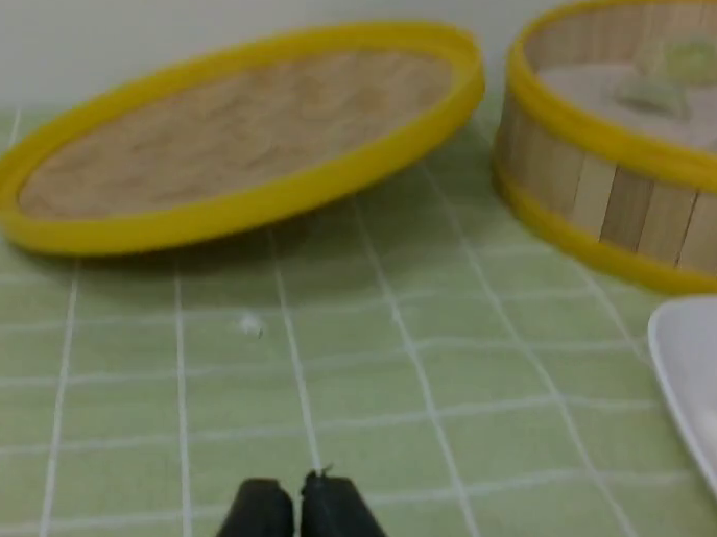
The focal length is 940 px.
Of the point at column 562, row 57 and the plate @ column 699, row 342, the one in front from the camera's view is the plate @ column 699, row 342.
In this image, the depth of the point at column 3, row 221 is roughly 378 mm.
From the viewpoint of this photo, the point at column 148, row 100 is 499 mm away.
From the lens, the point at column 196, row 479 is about 298 mm away.
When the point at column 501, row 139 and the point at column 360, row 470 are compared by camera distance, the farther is the point at column 501, row 139.
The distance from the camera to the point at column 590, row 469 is 315 mm.
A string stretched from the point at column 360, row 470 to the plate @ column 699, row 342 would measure 144 mm.
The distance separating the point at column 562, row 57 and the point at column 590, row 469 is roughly 256 mm.
